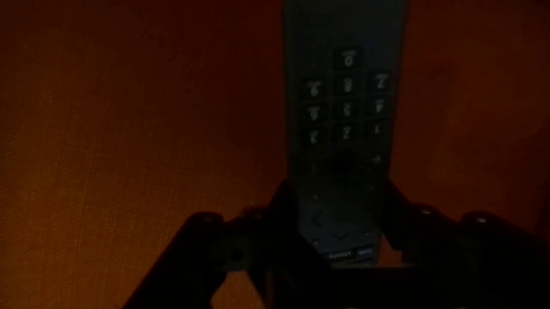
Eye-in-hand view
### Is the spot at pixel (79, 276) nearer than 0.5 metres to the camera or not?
Yes

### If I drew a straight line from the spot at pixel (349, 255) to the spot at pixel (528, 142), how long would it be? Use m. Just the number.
0.179

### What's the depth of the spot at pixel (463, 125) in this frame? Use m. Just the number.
0.225

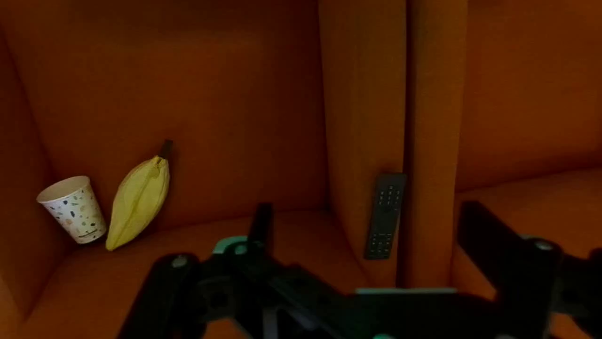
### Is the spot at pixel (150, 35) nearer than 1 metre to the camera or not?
Yes

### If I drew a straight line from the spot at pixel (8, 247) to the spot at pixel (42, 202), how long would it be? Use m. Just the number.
0.102

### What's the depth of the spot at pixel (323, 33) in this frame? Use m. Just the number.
0.624

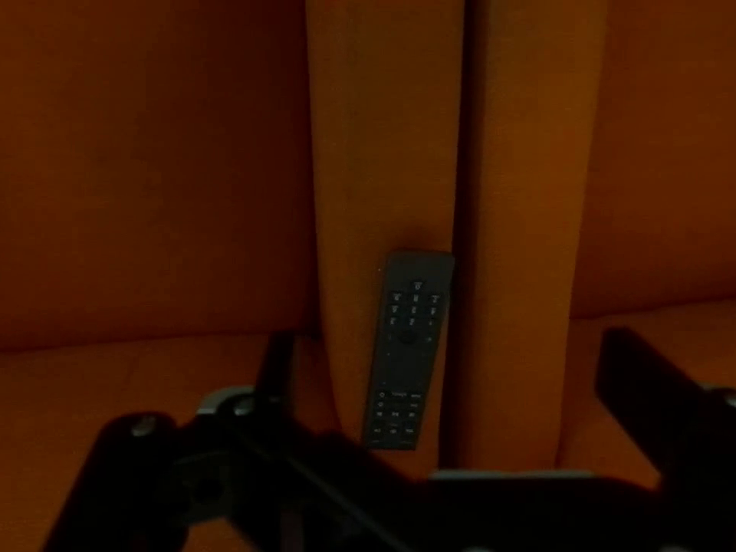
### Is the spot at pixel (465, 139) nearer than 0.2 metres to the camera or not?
No

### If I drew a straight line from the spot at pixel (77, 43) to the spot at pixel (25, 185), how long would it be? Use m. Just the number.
0.140

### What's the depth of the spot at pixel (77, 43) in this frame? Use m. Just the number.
0.477

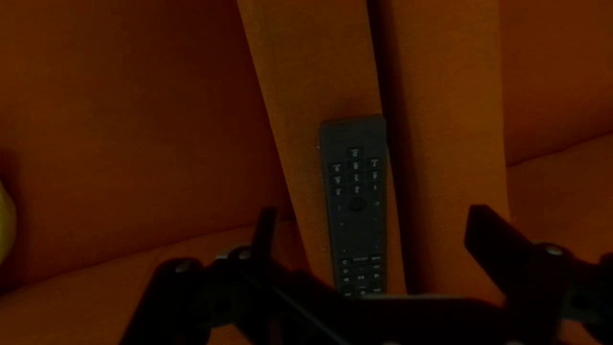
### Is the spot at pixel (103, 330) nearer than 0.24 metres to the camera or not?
No

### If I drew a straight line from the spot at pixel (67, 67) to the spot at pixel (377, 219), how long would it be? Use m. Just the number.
0.379

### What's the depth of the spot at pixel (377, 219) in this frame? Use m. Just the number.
0.270

